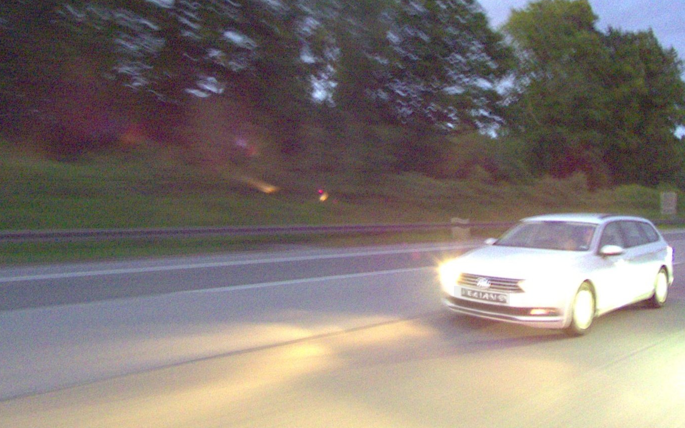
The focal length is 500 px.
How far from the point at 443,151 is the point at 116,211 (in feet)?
120

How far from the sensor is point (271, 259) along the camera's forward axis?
1496 cm

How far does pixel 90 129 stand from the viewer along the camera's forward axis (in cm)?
2776

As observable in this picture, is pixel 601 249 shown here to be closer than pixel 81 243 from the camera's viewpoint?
Yes

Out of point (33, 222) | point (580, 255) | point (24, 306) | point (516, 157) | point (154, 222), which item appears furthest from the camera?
point (516, 157)

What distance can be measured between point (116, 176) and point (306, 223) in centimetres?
832

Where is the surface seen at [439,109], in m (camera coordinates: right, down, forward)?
(8.91, -9.27, 45.73)

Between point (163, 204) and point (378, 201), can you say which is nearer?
point (163, 204)

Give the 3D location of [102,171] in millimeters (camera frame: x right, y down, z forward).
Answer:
(-9592, -1622, 20039)

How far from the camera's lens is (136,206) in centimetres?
1938

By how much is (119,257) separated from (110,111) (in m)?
15.1

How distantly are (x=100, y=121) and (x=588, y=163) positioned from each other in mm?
55136

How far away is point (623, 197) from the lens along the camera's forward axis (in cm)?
5329

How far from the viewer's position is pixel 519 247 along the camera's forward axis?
694 cm

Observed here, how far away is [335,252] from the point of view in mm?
17629

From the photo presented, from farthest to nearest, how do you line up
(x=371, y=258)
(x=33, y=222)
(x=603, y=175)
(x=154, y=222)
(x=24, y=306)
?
(x=603, y=175), (x=154, y=222), (x=33, y=222), (x=371, y=258), (x=24, y=306)

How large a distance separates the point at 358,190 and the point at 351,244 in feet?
27.0

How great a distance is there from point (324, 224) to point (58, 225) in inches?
377

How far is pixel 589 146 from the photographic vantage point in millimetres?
60167

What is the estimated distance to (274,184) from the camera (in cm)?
2497

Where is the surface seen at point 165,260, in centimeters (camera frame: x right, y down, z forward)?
(-513, 131, 1457)

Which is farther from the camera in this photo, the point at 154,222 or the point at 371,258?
the point at 154,222

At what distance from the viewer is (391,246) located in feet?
66.9
